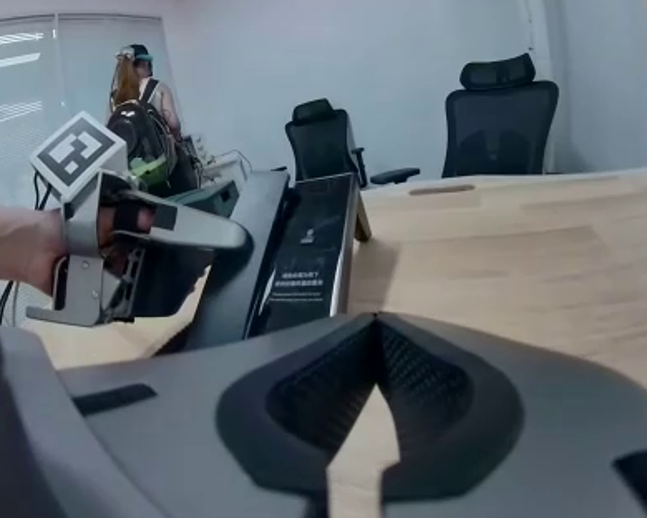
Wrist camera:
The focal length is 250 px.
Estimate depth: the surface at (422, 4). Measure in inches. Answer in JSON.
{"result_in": 38.5}
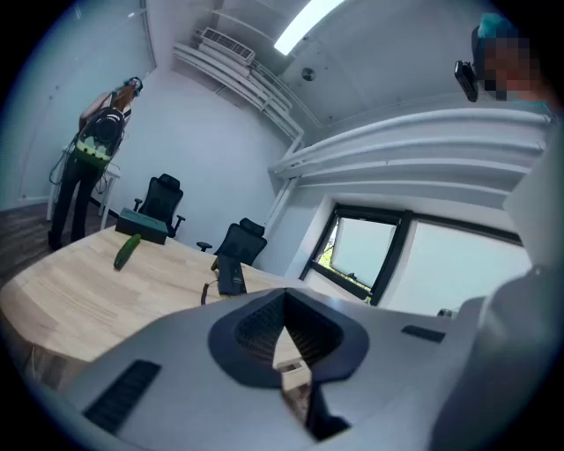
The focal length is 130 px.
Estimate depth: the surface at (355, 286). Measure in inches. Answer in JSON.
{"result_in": 43.8}
